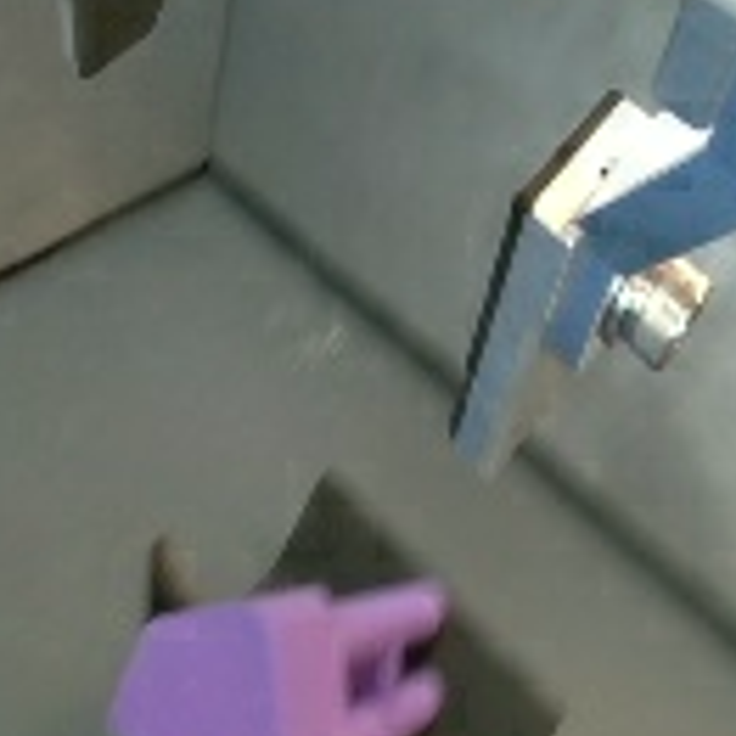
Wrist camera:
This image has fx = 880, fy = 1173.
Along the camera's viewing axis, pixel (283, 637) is 22.4 centimetres out.
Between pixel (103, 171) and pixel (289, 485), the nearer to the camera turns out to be pixel (289, 485).
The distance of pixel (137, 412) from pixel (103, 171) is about 13.6 centimetres.
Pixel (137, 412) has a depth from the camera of 43.0 centimetres.
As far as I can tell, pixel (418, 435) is 46.8 centimetres from the camera.
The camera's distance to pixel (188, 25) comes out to 55.5 centimetres.
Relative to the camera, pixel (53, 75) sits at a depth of 48.6 centimetres.
